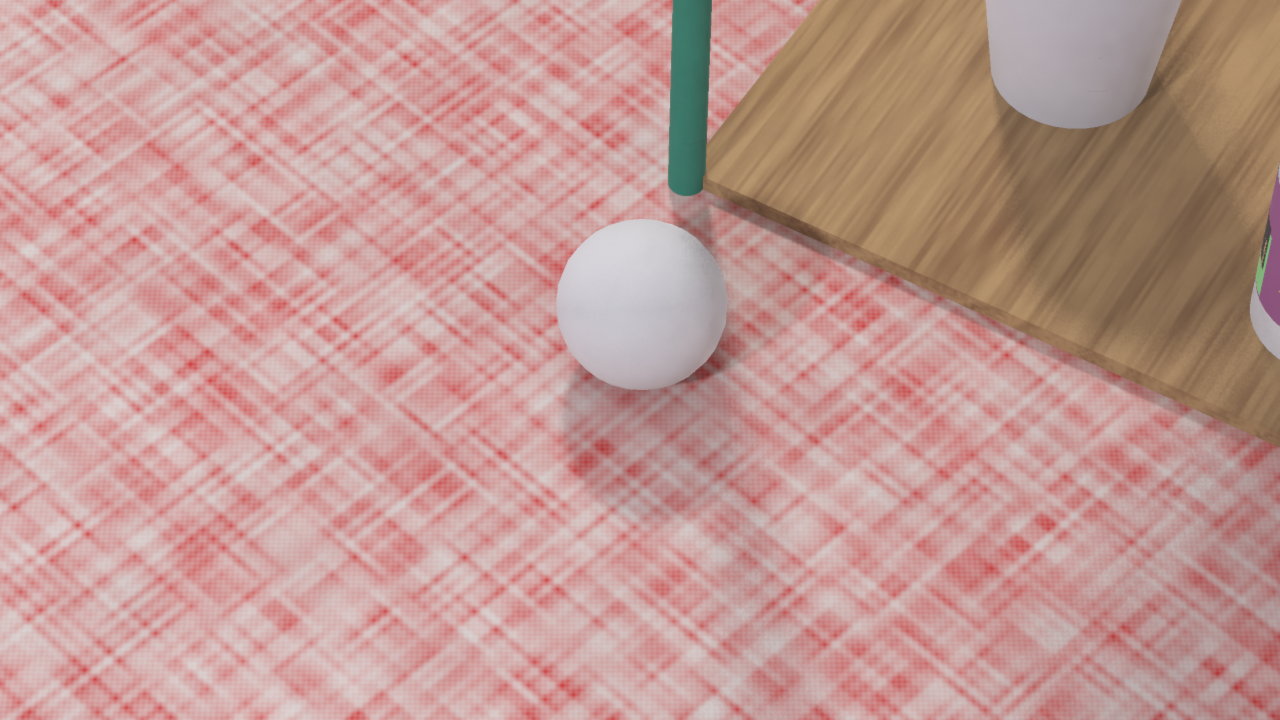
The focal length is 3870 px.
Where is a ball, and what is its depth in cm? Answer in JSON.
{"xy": [641, 304], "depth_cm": 125.4}
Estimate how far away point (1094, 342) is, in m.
1.30
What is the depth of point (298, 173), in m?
1.35
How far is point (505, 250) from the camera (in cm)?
133.4
